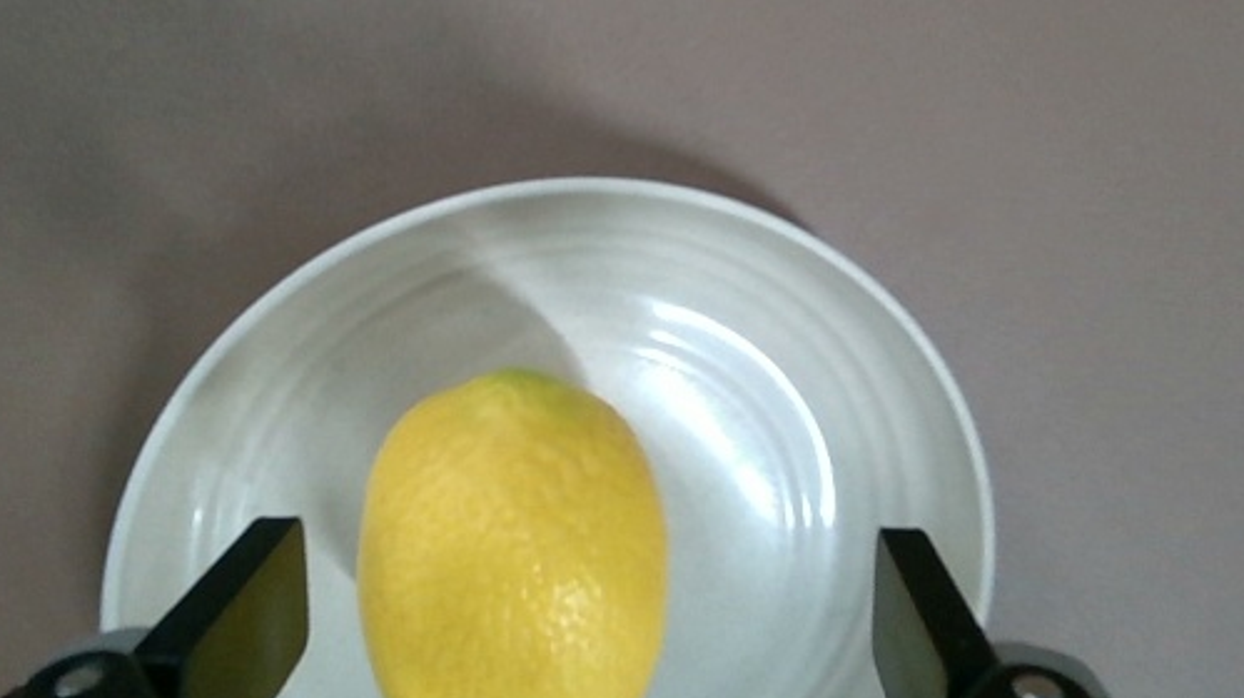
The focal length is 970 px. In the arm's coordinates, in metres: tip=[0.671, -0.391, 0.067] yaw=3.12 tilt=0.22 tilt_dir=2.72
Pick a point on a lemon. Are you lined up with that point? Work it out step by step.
Lemon: pixel (514, 532)
Going straight down, the gripper lands at: (585, 543)
Gap right in the image ≈ -0.012 m
Gap up in the image ≈ 0.003 m
Image right, in the arm's axes = (cos(yaw), sin(yaw)) = (cos(3.12), sin(3.12)) = (-1.000, 0.022)
Image up, in the arm's axes = (-sin(yaw), cos(yaw)) = (-0.022, -1.000)
Move = gap right × image right + gap up × image up = -0.012 × (-1.000, 0.022) + 0.003 × (-0.022, -1.000) = (0.012, -0.003) m
Target = tip + move = (0.671, -0.391) + (0.012, -0.003) = (0.683, -0.394) m
Length of the move = √(0.012² + (-0.003)²) = 0.012 m
Lined up (within 0.02 m)? 0.012 < 0.02, so yes
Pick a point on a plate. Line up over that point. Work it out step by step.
Plate: pixel (791, 407)
Going straight down, the gripper lands at: (585, 543)
Gap right in the image ≈ 0.057 m
Gap up in the image ≈ 0.001 m
Image right, in the arm's axes = (cos(yaw), sin(yaw)) = (cos(3.12), sin(3.12)) = (-1.000, 0.022)
Image up, in the arm's axes = (-sin(yaw), cos(yaw)) = (-0.022, -1.000)
Move = gap right × image right + gap up × image up = 0.057 × (-1.000, 0.022) + 0.001 × (-0.022, -1.000) = (-0.057, 0.000) m
Target = tip + move = (0.671, -0.391) + (-0.057, 0.000) = (0.614, -0.391) m
Length of the move = √((-0.057)² + 0.000²) = 0.057 m
Lined up to begin with (within 0.02 m)? 0.057 ≥ 0.02, so no
